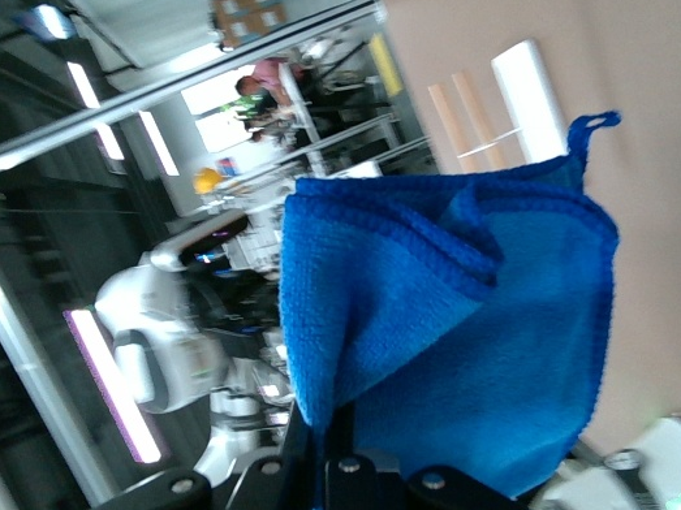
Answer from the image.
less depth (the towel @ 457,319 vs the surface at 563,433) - the towel @ 457,319
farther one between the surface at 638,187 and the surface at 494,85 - the surface at 494,85
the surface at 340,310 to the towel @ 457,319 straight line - 0.036 m
